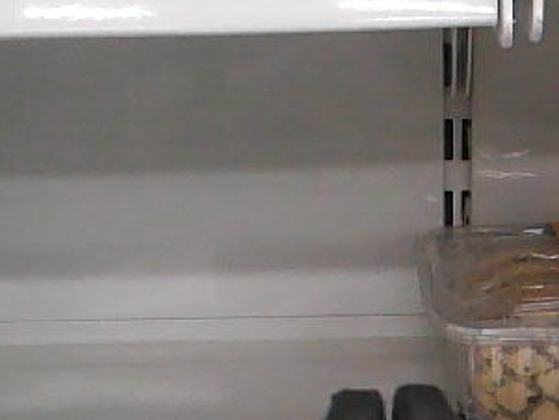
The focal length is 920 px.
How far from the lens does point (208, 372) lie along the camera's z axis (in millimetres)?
614

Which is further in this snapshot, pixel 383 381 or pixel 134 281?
pixel 134 281

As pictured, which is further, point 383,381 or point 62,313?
point 62,313

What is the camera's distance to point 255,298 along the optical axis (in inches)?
25.34

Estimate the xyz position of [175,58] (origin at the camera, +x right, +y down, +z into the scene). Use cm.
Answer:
(-6.5, -9.6, 59.6)

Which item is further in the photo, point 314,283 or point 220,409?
point 314,283

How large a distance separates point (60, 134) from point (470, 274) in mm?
285

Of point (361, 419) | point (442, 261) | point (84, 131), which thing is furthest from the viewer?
point (84, 131)

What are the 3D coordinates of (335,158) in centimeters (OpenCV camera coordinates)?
(3.7, -3.4, 60.4)

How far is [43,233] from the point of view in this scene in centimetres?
65.0

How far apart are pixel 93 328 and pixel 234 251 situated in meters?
0.118

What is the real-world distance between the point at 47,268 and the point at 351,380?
0.748 ft

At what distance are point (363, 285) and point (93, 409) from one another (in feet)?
0.629

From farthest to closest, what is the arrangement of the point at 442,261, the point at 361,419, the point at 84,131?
1. the point at 84,131
2. the point at 442,261
3. the point at 361,419

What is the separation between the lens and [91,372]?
0.633 m

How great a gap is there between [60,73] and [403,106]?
22.1 centimetres

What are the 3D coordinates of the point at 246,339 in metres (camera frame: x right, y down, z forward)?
(-0.023, 0.091, 0.651)

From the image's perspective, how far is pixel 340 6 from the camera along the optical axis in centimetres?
23.4

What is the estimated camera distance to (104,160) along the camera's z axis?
62.6cm

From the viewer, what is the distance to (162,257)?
0.643 meters

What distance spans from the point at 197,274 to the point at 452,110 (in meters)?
0.208

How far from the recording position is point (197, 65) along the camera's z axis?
595mm

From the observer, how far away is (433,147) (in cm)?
59.3
